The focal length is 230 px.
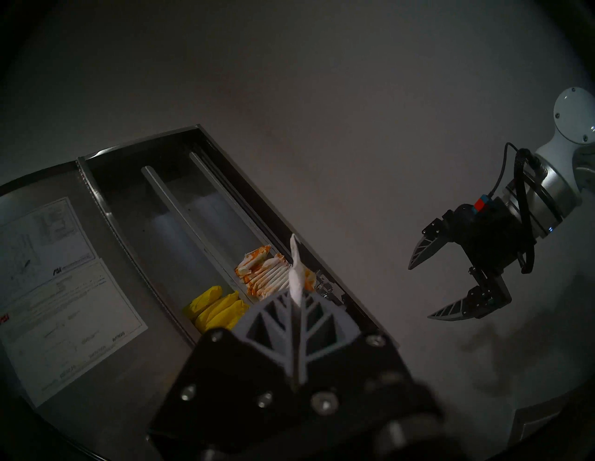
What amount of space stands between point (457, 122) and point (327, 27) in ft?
1.351

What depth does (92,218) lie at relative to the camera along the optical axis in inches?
13.08

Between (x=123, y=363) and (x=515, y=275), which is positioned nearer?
(x=123, y=363)

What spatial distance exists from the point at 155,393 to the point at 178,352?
2.52 inches

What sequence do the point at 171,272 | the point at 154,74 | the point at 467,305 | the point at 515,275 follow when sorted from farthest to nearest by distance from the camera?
the point at 154,74 > the point at 515,275 > the point at 171,272 > the point at 467,305

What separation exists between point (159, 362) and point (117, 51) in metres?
1.003

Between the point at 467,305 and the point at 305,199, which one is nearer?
the point at 467,305

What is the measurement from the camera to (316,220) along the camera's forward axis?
638mm

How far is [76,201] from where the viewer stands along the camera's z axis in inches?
12.89

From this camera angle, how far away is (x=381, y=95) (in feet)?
1.757

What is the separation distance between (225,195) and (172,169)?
0.595ft

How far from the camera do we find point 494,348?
65.4 cm

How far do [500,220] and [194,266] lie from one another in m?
0.508

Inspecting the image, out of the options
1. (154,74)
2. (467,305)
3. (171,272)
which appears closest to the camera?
(467,305)

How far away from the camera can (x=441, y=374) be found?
1.815 feet

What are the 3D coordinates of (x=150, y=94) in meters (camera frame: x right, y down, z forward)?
(-0.435, -0.407, 0.589)

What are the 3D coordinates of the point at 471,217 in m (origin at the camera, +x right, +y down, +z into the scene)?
(0.175, -0.014, 0.209)

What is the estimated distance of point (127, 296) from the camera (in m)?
0.307

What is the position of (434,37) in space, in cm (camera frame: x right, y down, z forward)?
(31.8, -44.9, 41.7)

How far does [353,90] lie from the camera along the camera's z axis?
0.562 m

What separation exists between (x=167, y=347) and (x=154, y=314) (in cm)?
5.3

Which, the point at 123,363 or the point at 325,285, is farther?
the point at 325,285

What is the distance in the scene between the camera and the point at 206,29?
0.681 metres
